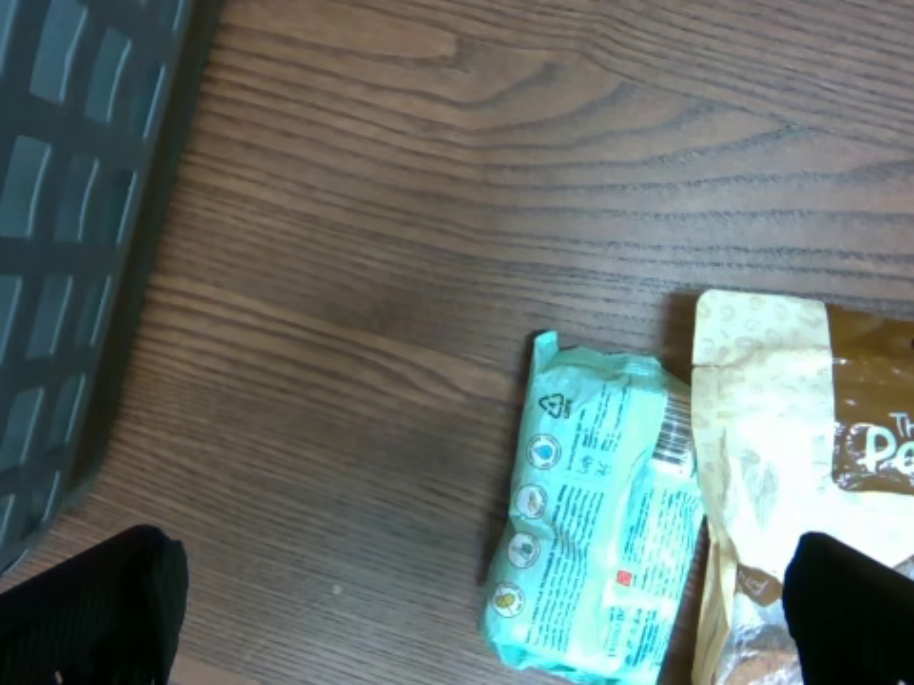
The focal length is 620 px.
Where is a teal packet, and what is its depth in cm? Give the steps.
Position in the image: (595, 554)
Edge pixels: (510, 496), (695, 532)
Size in pixels = √((695 − 510)² + (532 − 496)²) = 188 px
True size ≈ 7.0 cm
Depth = focal length × true size / size in pixels = 620 × 7.0 / 188 = 23.1 cm
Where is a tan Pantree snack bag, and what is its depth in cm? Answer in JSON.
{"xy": [890, 429], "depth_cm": 19.3}
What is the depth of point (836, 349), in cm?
20.2
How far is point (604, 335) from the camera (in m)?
0.25
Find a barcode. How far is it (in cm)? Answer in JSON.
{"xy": [671, 453], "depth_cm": 22.7}
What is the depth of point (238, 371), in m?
0.26
